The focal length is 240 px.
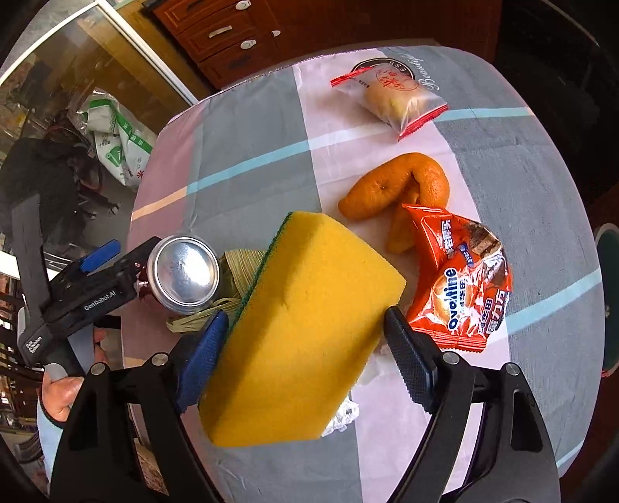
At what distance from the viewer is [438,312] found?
112 millimetres

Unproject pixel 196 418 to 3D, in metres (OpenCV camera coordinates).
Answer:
(-0.113, 0.174, 0.180)

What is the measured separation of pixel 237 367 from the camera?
0.086 m

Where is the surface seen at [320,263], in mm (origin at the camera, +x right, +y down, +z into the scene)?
(6, 6, 96)

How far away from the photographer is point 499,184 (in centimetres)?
15.8

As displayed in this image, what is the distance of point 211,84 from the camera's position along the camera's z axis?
1029 mm

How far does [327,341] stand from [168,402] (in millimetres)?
68

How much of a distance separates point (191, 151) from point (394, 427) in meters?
0.382

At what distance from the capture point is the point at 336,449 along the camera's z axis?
0.141 metres

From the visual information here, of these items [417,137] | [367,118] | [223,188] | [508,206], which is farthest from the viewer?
[223,188]

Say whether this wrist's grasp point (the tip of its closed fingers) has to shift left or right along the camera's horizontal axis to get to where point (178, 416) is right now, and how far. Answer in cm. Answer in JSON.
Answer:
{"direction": "left", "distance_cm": 3.7}

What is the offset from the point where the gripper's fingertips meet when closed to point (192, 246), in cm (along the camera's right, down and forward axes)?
(-7.6, -3.8, 1.6)

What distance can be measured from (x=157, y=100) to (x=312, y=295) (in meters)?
1.069

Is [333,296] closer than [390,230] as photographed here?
Yes

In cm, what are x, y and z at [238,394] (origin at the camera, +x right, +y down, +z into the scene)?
(-2.8, 5.9, 8.1)

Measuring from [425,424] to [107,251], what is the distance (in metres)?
0.359

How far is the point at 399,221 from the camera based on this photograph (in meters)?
0.160

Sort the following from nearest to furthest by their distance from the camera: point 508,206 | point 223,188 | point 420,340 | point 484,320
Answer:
point 420,340 < point 484,320 < point 508,206 < point 223,188

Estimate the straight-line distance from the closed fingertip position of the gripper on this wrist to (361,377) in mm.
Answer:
75

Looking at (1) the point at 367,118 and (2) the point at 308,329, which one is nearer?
(2) the point at 308,329

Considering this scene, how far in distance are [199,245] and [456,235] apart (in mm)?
165

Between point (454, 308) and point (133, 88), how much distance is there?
1124mm

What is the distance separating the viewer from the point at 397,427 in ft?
0.441

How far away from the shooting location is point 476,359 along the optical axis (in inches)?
5.18

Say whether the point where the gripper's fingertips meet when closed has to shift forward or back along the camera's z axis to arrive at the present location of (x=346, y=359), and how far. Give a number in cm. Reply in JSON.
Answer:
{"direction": "back", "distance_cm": 2.9}

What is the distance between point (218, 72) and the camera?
37.25 inches

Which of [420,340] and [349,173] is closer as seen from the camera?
[420,340]
